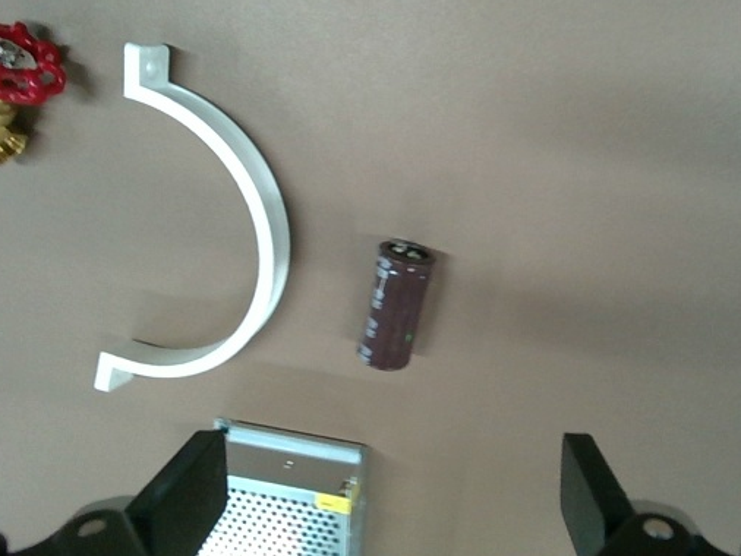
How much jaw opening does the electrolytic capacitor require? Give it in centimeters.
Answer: around 2.5 centimeters
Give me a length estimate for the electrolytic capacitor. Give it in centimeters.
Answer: around 6.6 centimeters
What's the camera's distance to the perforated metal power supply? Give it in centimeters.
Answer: around 31.9 centimeters
